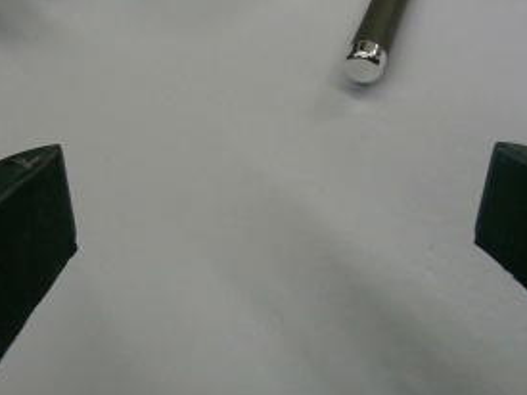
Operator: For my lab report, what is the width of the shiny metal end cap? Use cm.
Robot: Approximately 1.7 centimetres.
